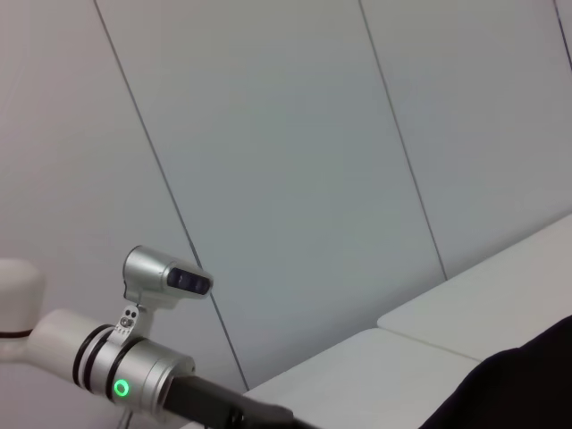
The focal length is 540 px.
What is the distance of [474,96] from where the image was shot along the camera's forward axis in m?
0.954

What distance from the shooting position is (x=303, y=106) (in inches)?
33.42

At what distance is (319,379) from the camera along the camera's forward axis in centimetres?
73.4

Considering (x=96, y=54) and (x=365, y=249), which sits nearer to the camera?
(x=96, y=54)

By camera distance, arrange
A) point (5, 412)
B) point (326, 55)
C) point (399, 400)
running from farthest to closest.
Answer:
point (326, 55) → point (5, 412) → point (399, 400)

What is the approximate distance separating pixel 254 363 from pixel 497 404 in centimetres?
40.6

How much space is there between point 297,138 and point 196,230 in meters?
0.213

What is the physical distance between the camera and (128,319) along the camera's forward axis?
0.482m

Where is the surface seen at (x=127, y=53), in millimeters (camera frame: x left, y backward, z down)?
(227, -755, -226)

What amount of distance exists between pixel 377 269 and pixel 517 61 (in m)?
0.457

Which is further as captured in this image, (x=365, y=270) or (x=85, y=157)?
(x=365, y=270)

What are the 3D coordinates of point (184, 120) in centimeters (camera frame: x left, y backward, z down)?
(15.5, -78.7, -14.0)

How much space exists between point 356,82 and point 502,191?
13.57 inches

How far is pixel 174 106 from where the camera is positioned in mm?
782

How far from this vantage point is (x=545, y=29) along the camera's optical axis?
3.274 ft

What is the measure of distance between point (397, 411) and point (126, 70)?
0.564m

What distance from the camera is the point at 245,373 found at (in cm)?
83.9

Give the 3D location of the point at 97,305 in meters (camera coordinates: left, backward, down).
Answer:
(0.269, -0.759, 0.124)

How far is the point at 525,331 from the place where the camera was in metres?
0.663

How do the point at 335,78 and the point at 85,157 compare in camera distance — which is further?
the point at 335,78

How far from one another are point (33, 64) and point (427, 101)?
60.6 cm

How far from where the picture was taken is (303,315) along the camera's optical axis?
86.7cm

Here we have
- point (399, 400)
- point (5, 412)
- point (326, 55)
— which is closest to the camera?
point (399, 400)
